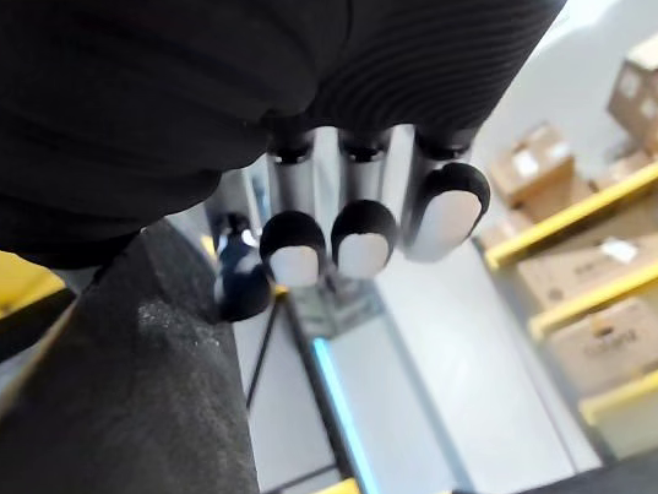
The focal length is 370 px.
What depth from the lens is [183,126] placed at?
0.204 feet

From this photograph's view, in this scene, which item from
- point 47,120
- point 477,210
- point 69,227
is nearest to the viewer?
point 47,120

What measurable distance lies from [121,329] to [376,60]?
8.0 cm

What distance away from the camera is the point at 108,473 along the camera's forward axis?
0.062m

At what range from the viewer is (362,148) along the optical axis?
111mm

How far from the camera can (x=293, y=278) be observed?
0.415 feet

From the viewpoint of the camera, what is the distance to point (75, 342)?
0.072 meters

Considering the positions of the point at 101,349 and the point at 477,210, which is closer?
the point at 101,349

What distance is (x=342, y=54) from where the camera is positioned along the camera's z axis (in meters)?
0.070

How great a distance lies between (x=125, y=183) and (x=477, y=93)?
0.245ft

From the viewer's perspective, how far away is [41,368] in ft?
0.214

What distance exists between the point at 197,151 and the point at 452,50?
0.050 meters

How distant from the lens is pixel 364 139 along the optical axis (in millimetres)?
104

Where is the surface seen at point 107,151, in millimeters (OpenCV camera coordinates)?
(-36, -16, 59)

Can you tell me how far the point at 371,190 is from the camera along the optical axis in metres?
0.124

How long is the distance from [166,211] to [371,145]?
61 millimetres

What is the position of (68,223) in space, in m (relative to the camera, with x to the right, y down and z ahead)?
(-0.054, -0.005, 0.073)

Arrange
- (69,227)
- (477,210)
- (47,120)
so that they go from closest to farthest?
(47,120) < (69,227) < (477,210)

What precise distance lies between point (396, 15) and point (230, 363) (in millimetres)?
99

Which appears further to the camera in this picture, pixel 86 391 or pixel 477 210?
pixel 477 210

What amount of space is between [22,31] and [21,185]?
2.7cm

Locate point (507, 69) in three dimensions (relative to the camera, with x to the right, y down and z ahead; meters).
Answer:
(0.036, -0.036, 0.081)

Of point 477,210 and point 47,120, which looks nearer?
point 47,120
